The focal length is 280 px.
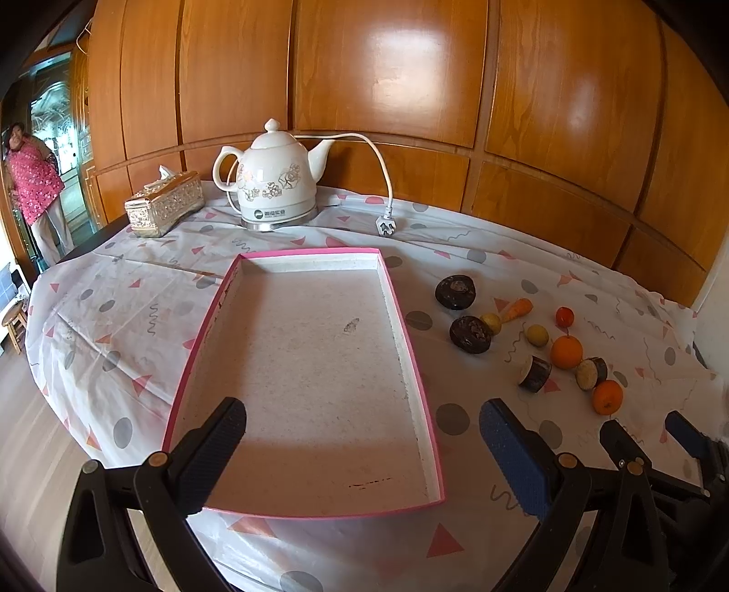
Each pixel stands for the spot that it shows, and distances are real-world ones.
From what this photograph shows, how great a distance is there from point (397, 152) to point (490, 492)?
54.0 centimetres

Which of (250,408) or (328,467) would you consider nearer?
(328,467)

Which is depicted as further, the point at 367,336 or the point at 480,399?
the point at 367,336

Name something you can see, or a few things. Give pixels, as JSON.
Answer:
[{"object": "pink-rimmed tray", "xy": [413, 346]}]

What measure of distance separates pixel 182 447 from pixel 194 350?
17.3cm

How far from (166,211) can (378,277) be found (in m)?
0.484

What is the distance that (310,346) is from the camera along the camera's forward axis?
26.2cm

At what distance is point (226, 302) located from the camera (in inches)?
11.47

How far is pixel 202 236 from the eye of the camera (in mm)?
439

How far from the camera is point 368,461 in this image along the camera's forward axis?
0.182 m

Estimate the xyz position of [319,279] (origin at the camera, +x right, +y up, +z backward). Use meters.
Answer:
(-0.052, 0.046, -0.342)

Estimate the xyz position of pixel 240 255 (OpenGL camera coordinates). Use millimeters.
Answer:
(-158, 80, -335)

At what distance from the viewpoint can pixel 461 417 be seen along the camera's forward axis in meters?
0.215

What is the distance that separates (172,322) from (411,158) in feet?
1.588

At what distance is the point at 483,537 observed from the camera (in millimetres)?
137

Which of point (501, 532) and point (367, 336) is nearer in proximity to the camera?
point (501, 532)

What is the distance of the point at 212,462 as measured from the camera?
0.074 meters

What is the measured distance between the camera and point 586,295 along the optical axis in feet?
1.192
